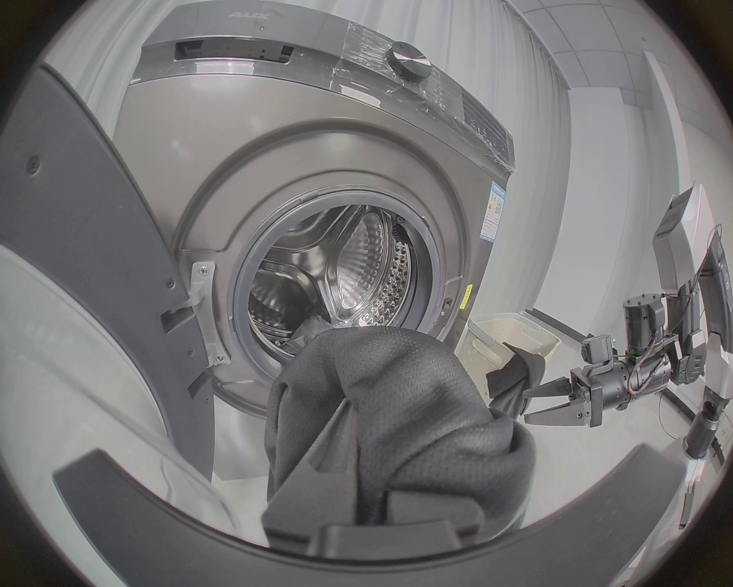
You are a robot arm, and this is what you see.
Depth-wise, which is further back, the surface at (423, 141) or the surface at (212, 253)?
1: the surface at (212, 253)
2: the surface at (423, 141)
Answer:
2
whats closer to the camera the surface at (217, 445) or the surface at (354, 231)
1: the surface at (354, 231)
2: the surface at (217, 445)
Answer:
2
Estimate the distance from the camera to the surface at (529, 278).
1: 1600 mm
2: 564 mm
3: 950 mm
4: 334 mm
Answer:
1
